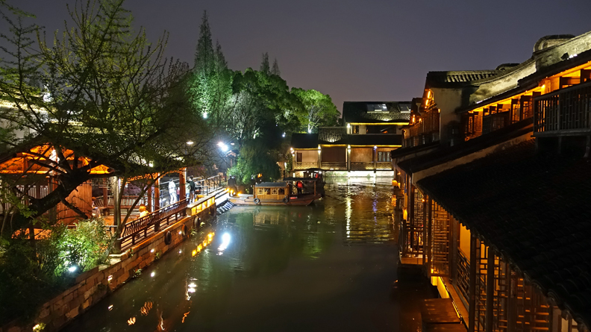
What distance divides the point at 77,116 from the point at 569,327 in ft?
35.1

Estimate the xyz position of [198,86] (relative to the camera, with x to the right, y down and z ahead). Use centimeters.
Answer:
(-991, -813, 3857)

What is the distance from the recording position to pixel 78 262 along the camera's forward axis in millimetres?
9968

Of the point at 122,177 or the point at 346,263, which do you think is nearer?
the point at 122,177

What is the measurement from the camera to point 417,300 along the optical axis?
35.6ft

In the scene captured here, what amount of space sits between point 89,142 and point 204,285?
5643 mm

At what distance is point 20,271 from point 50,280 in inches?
32.7

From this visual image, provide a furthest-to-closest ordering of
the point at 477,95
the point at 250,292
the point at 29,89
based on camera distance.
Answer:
the point at 477,95 → the point at 250,292 → the point at 29,89

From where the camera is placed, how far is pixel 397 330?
9.20 meters

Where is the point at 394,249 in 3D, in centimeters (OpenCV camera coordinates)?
(415, 351, 1593)

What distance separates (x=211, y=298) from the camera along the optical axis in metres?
11.1

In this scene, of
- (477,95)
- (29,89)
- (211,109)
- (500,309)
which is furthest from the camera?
(211,109)

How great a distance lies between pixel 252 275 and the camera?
516 inches

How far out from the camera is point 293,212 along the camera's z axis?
25.4 metres

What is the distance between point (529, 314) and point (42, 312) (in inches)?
366

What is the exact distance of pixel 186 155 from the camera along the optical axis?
12.2 m

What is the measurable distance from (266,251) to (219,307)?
18.6 ft

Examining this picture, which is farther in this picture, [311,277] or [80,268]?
[311,277]

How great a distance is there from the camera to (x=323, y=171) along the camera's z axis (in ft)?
142

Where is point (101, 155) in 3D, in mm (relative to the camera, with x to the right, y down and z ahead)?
(-5011, -271, 9803)

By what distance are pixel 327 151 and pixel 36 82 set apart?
3554 centimetres

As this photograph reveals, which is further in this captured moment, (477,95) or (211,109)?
(211,109)

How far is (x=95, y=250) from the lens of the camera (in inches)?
429
